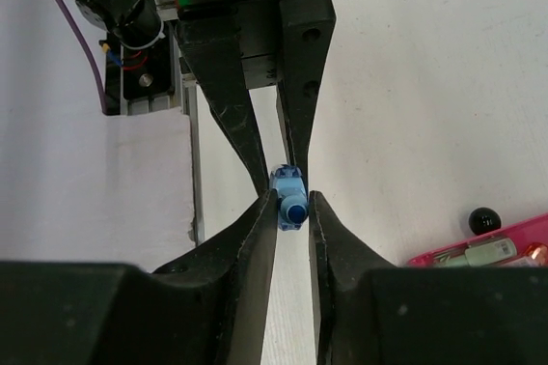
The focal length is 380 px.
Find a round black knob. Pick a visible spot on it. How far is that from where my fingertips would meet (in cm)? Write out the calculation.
Where the fingertips would meet: pixel (293, 199), depth ≈ 14.9 cm
Round black knob: pixel (485, 221), depth ≈ 37.0 cm
Forward = object depth - fingertip depth = 37.0 - 14.9 = 22.1 cm
Right of the fingertips ≈ 18.0 cm
Down from the fingertips ≈ 4.7 cm
Total distance = √(forward² + right² + down²) = √(22.1² + 18.0² + 4.7²) = 28.9 cm
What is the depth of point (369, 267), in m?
0.079
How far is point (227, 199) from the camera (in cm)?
44.6
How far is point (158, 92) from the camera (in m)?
0.502
